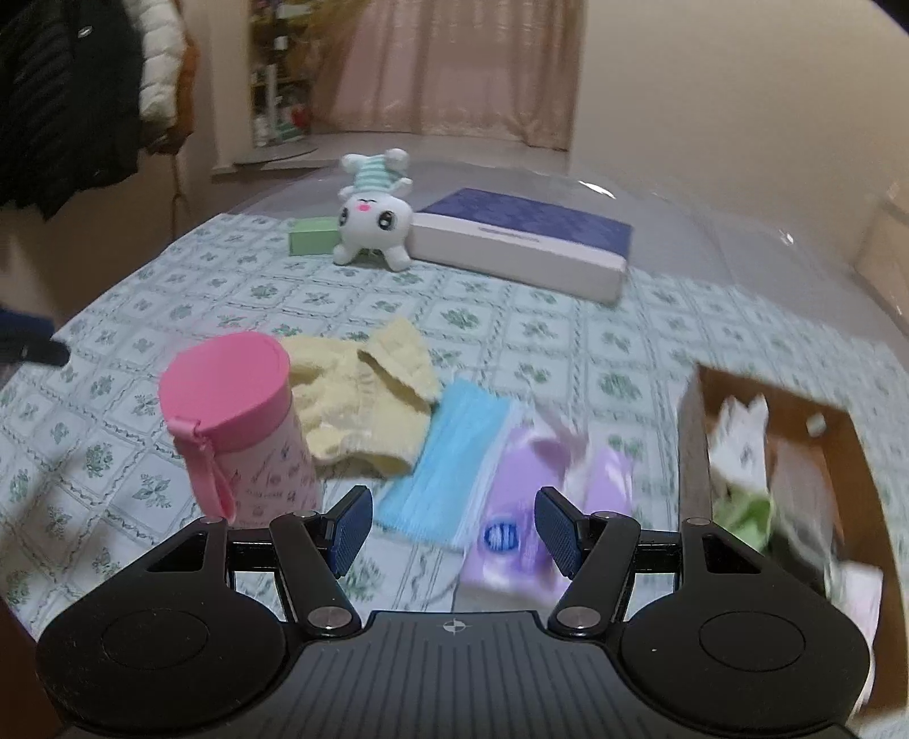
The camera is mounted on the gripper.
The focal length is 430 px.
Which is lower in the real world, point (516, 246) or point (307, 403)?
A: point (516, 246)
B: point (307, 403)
B: point (307, 403)
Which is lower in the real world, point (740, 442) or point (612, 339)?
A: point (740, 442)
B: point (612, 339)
B: point (612, 339)
